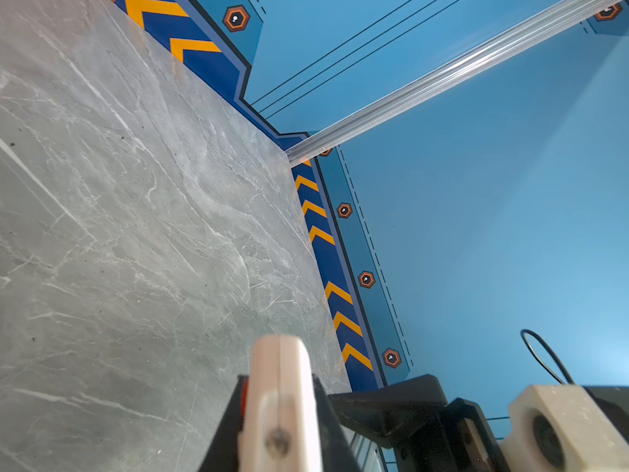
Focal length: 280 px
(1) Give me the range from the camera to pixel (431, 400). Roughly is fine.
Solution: 0.20m
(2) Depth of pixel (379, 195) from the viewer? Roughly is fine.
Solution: 0.83m
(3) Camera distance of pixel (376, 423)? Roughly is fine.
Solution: 0.21m
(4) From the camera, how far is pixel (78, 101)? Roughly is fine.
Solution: 0.25m
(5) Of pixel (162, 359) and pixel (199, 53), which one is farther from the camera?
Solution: pixel (199, 53)
